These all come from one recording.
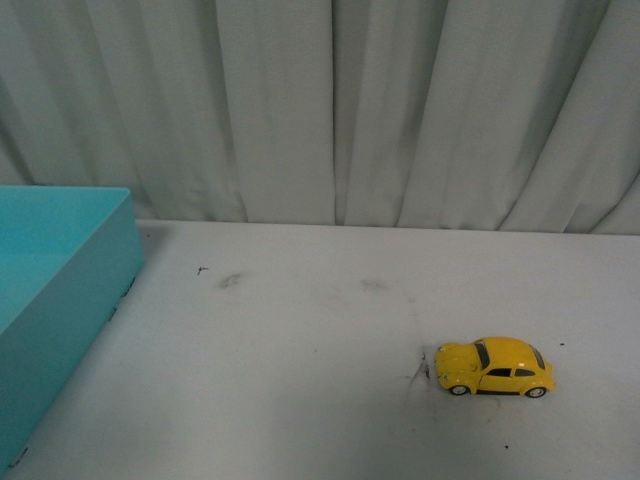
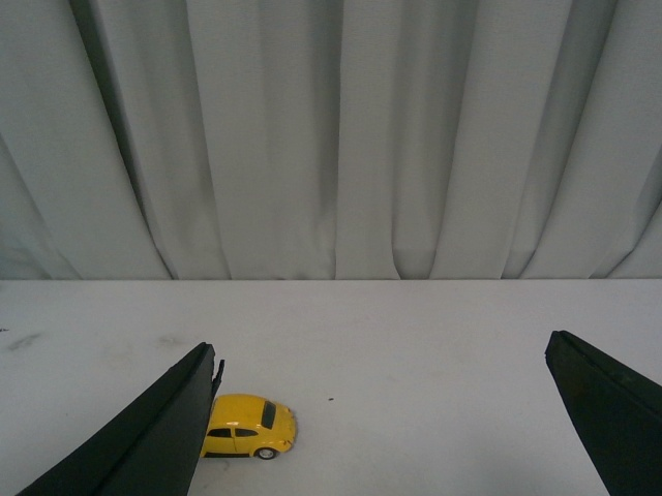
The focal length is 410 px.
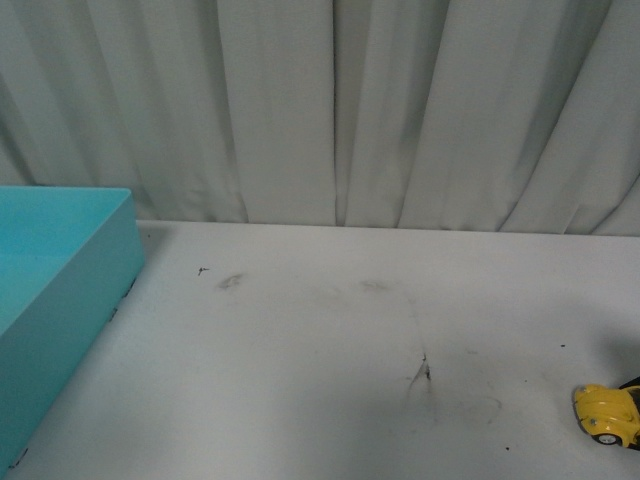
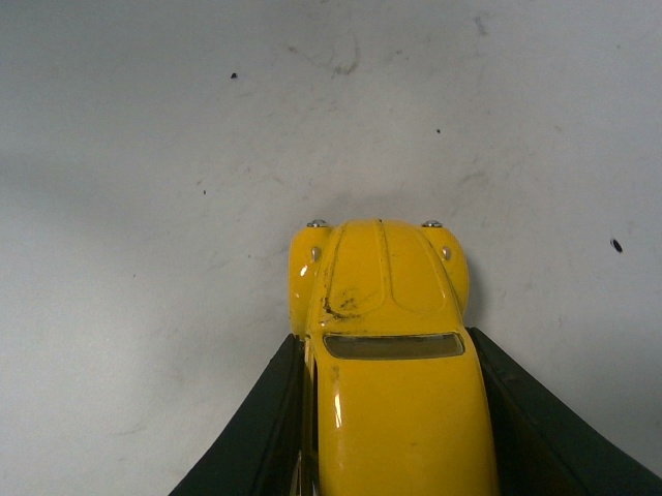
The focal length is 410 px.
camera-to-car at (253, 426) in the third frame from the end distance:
32.9 cm
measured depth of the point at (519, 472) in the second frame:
34.2 cm
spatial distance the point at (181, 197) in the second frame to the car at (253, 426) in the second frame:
29.0 cm
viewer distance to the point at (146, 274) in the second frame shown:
58.3 cm
